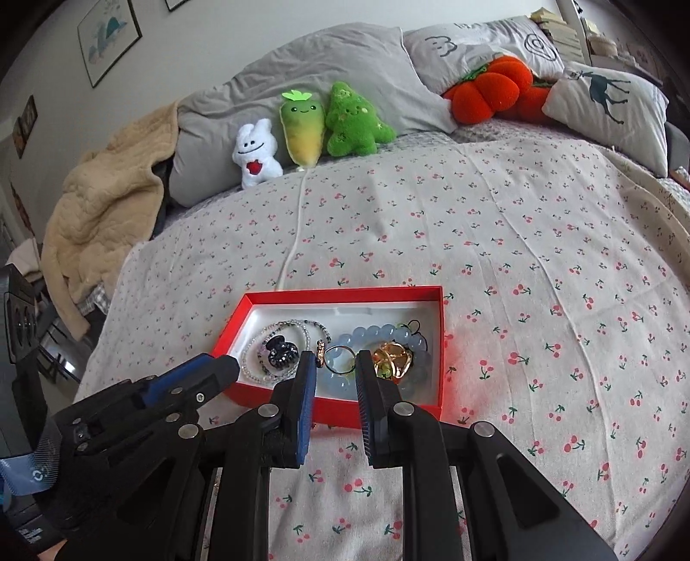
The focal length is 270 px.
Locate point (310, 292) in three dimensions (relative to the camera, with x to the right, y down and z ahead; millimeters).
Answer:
(-23, 1, 225)

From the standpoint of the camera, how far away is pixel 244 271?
371 mm

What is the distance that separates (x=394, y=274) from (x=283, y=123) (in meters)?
0.53

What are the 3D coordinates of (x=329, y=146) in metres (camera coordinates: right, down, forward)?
(-0.019, -0.353, 0.581)

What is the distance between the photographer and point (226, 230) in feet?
1.51

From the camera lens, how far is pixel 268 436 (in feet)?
0.21

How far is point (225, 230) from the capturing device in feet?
1.51

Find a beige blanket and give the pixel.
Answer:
(104, 216)

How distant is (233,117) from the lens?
2.130 ft

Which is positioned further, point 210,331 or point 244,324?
point 210,331

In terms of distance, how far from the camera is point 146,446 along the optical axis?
50mm

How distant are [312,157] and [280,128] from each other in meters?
0.13

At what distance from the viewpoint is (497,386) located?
0.16m

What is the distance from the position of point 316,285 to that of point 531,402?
24.6cm

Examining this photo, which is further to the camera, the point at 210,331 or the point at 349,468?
the point at 210,331

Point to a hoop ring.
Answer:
(339, 361)

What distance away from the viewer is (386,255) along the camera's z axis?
0.960 ft

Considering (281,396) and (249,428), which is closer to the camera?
(249,428)

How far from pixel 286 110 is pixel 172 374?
64.4cm
